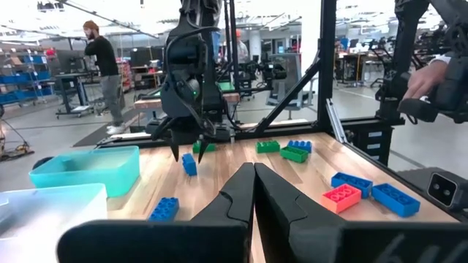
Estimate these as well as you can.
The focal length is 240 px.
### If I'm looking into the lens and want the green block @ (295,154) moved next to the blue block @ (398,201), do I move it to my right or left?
Left

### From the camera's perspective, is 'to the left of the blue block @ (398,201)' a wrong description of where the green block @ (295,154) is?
No

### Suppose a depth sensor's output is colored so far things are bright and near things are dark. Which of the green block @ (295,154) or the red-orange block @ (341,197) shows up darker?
The red-orange block

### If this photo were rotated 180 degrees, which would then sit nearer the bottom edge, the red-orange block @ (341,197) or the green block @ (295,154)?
The green block

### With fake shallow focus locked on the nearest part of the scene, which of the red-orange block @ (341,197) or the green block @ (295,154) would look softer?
The green block

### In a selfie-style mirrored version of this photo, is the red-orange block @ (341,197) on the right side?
No

